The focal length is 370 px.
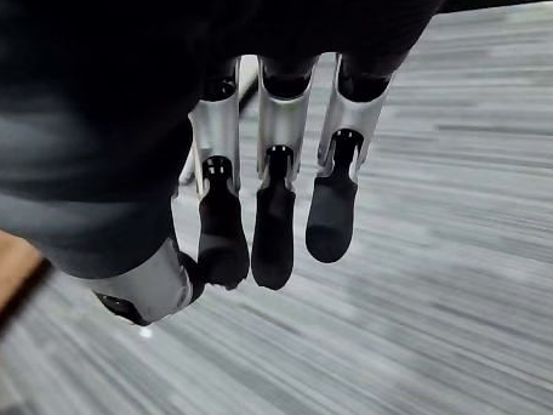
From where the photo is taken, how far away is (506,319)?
542mm

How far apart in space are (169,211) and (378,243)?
0.645 meters

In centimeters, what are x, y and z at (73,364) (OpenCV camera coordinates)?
(-44.4, 34.3, 73.0)

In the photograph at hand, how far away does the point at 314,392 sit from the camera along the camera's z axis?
0.553m

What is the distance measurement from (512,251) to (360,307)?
242 millimetres

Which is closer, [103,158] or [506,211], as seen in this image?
[103,158]

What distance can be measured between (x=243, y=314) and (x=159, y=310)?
59.0cm

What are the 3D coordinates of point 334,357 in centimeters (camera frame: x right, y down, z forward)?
(9.2, 24.0, 57.7)

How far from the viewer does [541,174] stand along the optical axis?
67.5 cm

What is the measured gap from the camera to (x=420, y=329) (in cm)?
56.8

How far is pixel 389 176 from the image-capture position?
77.5 centimetres

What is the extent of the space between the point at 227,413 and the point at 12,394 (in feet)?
1.777

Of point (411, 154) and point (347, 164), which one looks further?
point (411, 154)

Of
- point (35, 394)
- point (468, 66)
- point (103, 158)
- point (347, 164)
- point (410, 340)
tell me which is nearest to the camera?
point (103, 158)

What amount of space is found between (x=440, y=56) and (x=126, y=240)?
103.5 cm

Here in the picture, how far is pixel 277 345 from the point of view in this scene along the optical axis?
62.0cm

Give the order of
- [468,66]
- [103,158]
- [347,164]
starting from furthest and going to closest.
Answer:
[468,66] > [347,164] > [103,158]

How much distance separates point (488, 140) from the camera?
0.757 metres

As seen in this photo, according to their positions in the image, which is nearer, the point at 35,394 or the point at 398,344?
the point at 398,344

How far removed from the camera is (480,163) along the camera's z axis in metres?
0.729

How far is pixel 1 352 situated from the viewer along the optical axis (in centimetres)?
81.0

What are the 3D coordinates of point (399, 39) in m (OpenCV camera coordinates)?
(0.023, -0.032, 0.077)

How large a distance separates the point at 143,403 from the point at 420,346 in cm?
49.0
